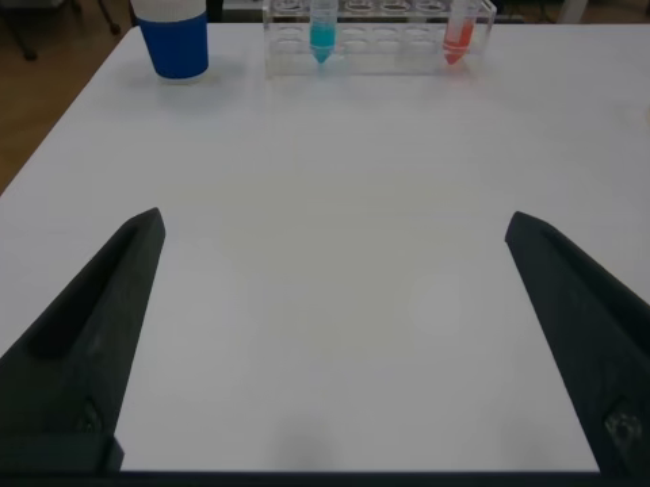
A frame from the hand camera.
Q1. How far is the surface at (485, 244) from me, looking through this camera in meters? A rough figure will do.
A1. 0.32

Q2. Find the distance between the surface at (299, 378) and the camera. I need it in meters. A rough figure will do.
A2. 0.24

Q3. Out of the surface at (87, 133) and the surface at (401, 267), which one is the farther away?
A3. surface at (87, 133)

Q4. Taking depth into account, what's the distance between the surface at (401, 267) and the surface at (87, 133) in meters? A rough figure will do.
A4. 0.31

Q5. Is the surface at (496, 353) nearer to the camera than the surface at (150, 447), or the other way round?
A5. surface at (150, 447)

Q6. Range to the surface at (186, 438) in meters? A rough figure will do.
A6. 0.21

